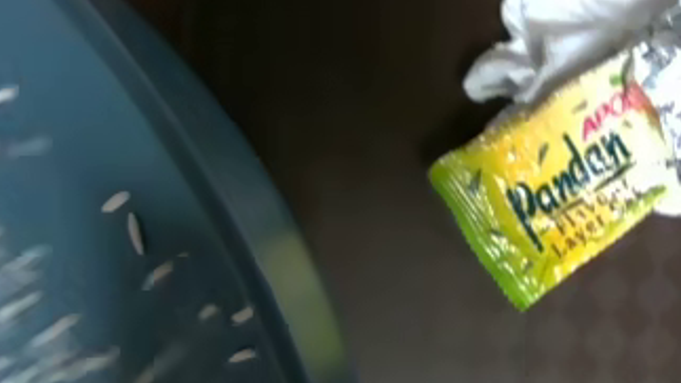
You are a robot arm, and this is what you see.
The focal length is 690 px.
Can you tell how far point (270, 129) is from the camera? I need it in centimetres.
22.7
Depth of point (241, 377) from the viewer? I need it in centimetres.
10.7
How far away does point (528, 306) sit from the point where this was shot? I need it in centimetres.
22.1
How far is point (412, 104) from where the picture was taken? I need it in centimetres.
23.1
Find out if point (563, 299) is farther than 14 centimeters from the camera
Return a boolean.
true
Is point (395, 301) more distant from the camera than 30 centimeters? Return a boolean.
false
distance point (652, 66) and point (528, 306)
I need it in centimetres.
8.4
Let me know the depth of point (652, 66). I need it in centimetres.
20.5
